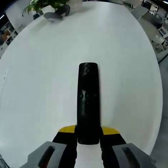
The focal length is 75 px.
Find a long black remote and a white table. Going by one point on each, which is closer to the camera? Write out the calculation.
Long black remote: pixel (88, 100), depth ≈ 11.5 cm
White table: pixel (36, 79), depth ≈ 15.6 cm
Depths: 11.5 < 15.6
Answer: long black remote
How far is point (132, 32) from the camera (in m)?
0.203
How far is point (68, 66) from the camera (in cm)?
16.0
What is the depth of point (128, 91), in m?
0.139
